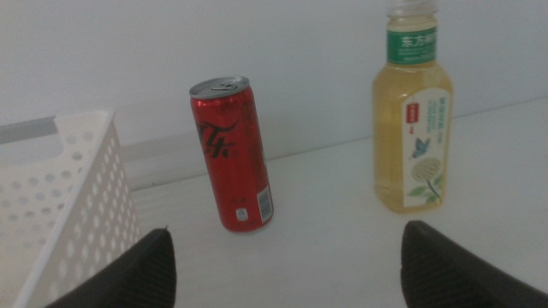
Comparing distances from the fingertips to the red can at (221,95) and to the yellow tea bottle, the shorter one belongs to the red can.
